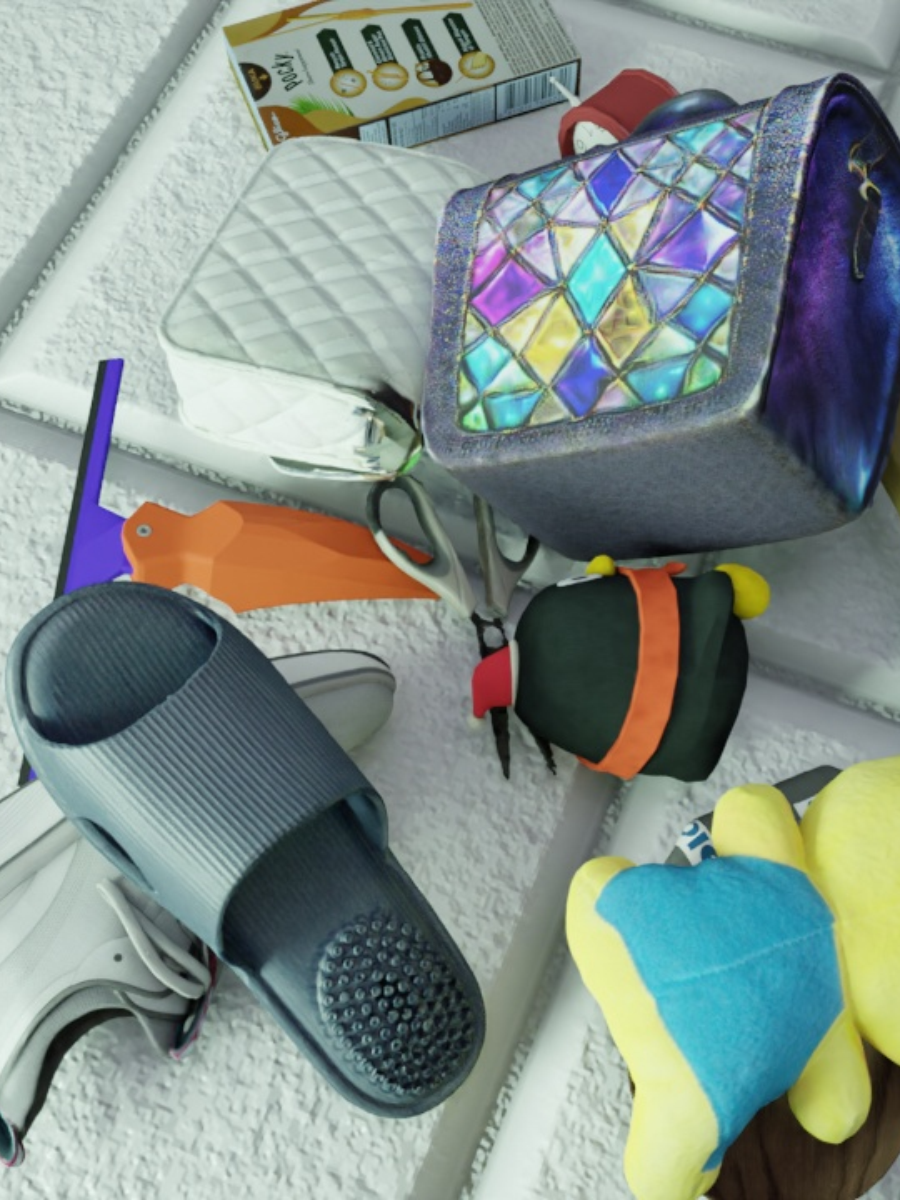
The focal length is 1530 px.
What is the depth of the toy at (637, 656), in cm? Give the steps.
Opposite edges: (473, 669), (748, 669)
Physical size across the view ≈ 12.4 cm
Size in the image = 748 - 473 = 275 px
Depth = focal length · physical size / size in the image = 1530 · 12.4 / 275 = 69.0 cm
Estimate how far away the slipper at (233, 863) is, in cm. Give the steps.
Opposite edges: (40, 610), (480, 1049)
Physical size across the view ≈ 24.4 cm
Size in the image = √((480 - 40)² + (1049 - 610)²) = 622 px
Depth = focal length · physical size / size in the image = 1530 · 24.4 / 622 = 60.0 cm
